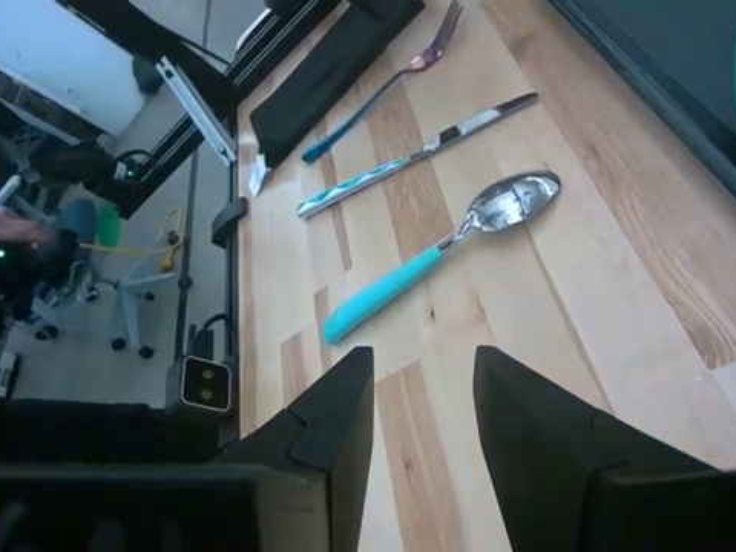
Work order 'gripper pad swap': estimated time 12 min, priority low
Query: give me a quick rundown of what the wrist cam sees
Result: A fork, a knife and a teal-handled spoon are laid out on a work surface, with black gripper fingers in the foreground. A dark tray-like object is at the upper right. Off the left edge there's a floor with a wheeled chair base and some cables.
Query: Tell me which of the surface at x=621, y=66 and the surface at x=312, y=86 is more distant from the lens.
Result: surface at x=312, y=86
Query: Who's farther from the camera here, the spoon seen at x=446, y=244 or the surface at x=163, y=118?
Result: surface at x=163, y=118
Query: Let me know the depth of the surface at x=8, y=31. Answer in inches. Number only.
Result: 131.6
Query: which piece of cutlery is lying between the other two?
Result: The knife is between the fork and the spoon.
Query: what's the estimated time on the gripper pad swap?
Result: 12 min
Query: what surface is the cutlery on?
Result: a light wooden tabletop
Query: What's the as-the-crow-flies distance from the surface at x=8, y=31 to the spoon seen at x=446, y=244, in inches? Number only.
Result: 165.6
